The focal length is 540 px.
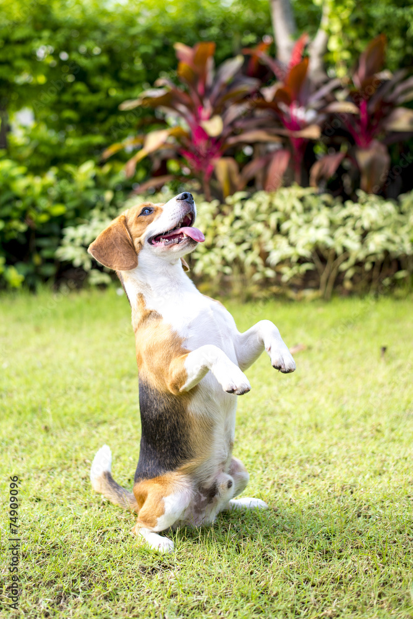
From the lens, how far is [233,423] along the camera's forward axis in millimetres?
2438

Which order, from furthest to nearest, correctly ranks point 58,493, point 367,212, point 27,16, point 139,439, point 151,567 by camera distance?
point 27,16, point 367,212, point 139,439, point 58,493, point 151,567

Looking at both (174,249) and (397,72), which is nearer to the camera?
(174,249)

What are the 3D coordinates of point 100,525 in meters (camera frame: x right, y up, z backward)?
(-0.50, -1.01, -2.51)

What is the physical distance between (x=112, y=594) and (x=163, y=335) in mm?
1030

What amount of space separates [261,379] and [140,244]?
2180 mm

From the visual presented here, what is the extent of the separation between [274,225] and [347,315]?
1.29m

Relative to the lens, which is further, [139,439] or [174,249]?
[139,439]

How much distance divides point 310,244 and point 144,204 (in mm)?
3493

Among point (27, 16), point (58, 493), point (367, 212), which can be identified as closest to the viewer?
point (58, 493)

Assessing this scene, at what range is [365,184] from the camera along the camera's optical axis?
5.98 metres

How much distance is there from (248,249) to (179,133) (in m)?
1.58

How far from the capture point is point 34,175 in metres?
8.20

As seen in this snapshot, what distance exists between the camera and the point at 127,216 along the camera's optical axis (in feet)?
8.49

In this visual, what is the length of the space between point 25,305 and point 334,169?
3925 mm

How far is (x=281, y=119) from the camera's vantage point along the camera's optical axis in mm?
6262

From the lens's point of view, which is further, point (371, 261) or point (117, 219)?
point (371, 261)

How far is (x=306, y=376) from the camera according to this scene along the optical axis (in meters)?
4.32

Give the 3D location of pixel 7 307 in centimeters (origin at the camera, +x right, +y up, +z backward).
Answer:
(-237, 3, -638)

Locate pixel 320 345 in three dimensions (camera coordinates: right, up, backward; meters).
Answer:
(1.04, -0.32, -4.90)

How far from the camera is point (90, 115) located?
26.7 feet

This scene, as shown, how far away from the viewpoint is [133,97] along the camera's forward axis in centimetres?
793

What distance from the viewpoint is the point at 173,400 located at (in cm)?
234
